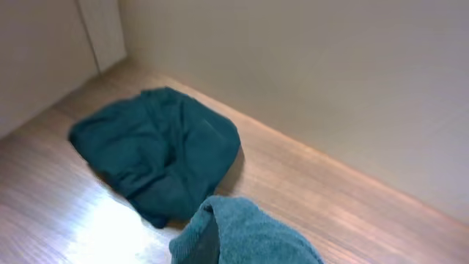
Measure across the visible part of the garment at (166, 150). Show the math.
Actual size ~ 28.5 cm
Edges: (117, 102), (211, 193)
Size in the image = sqrt((211 - 117)**2 + (193 - 102)**2) = 131 px
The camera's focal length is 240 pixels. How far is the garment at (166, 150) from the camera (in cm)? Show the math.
Depth = focal length * actual size / size in the image = 240 * 28.5 / 131 = 52.2 cm
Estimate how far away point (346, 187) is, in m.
0.634
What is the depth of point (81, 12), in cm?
57.8
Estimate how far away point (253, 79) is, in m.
0.618
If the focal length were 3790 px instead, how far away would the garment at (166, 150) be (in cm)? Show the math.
Depth = focal length * actual size / size in the image = 3790 * 28.5 / 131 = 824.5 cm
